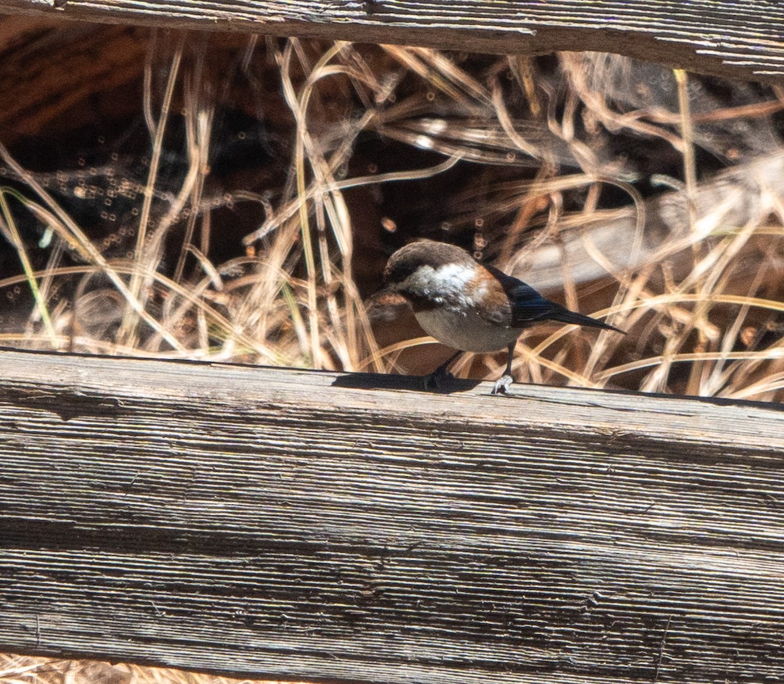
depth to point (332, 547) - 36.2 cm
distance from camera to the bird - 54.6 cm
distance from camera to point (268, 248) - 64.0 cm
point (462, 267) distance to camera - 56.0 cm
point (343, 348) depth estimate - 61.4 cm
